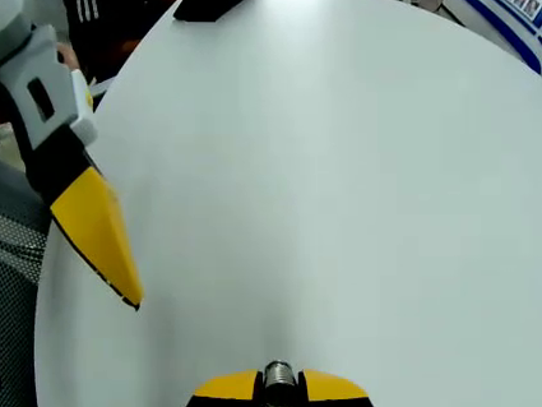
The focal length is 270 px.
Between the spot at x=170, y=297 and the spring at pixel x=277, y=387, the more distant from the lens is the spot at x=170, y=297.
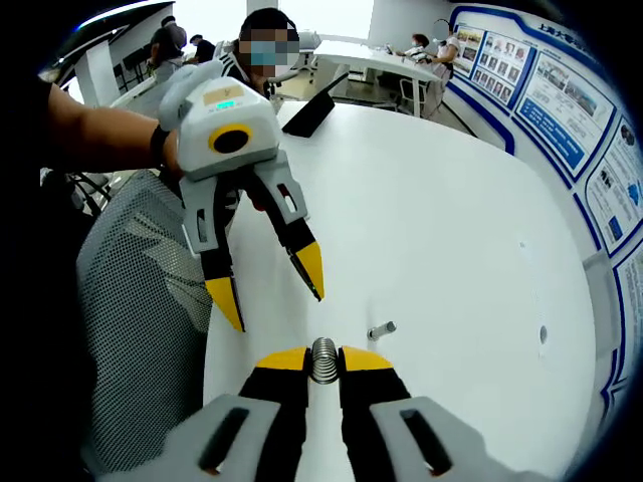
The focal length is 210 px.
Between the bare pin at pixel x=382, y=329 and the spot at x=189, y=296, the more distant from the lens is the spot at x=189, y=296.
